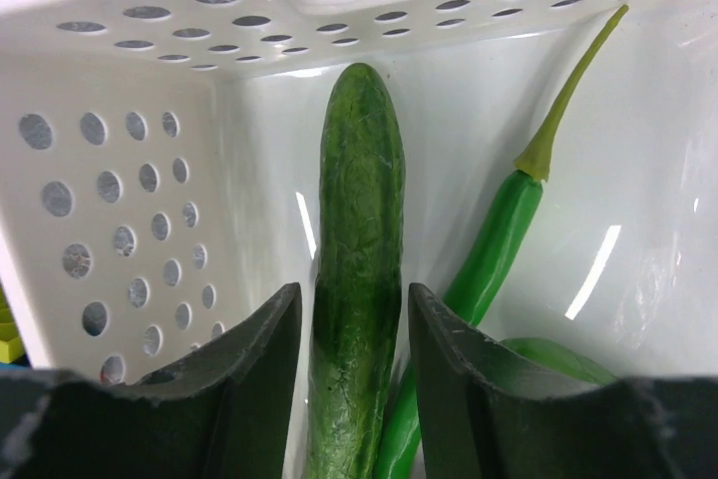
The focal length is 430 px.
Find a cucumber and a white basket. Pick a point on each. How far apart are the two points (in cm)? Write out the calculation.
Cucumber: pixel (363, 164), depth: about 12.3 cm
White basket: pixel (659, 195), depth: about 13.8 cm
Offset across the image: about 9.6 cm
Depth offset = 13.8 - 12.3 = 1.5 cm
Straight-line distance = sqrt(offset across the image^2 + depth offset^2) = sqrt(9.6^2 + 1.5^2) = 9.7 cm
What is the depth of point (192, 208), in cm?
14.9
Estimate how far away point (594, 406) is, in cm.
3.8
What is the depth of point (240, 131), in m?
0.152
